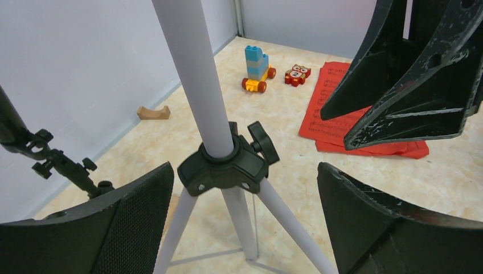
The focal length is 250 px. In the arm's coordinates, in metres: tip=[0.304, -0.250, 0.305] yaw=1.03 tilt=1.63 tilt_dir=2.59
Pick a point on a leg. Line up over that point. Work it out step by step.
Leg: at (269, 196)
Spot straight below the gripper: (248, 181)
Offset right in the picture: about 0.011 m
Offset up in the picture: about 0.002 m
Picture right, in the arm's axes = (cos(yaw), sin(yaw)) = (cos(1.03), sin(1.03)) = (0.515, 0.857)
Picture up, in the arm's axes = (-sin(yaw), cos(yaw)) = (-0.857, 0.515)
Move = offset right * picture right + offset up * picture up = 0.011 * (0.515, 0.857) + 0.002 * (-0.857, 0.515) = (0.004, 0.010) m
New position = tip + move = (0.304, -0.250) + (0.004, 0.010) = (0.308, -0.240) m
Length of the move = sqrt(0.004^2 + 0.010^2) = 0.011 m
Lined up to begin with (within 0.02 m)? 0.011 < 0.02, so yes
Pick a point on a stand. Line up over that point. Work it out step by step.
Stand: at (226, 166)
Spot straight below the gripper: (248, 181)
Offset right in the picture: about -0.013 m
Offset up in the picture: about 0.008 m
Picture right, in the arm's axes = (cos(yaw), sin(yaw)) = (cos(1.03), sin(1.03)) = (0.515, 0.857)
Picture up, in the arm's axes = (-sin(yaw), cos(yaw)) = (-0.857, 0.515)
Move = offset right * picture right + offset up * picture up = -0.013 * (0.515, 0.857) + 0.008 * (-0.857, 0.515) = (-0.014, -0.007) m
New position = tip + move = (0.304, -0.250) + (-0.014, -0.007) = (0.290, -0.257) m
Length of the move = sqrt((-0.014)^2 + (-0.007)^2) = 0.016 m
Lined up to begin with (within 0.02 m)? 0.016 < 0.02, so yes
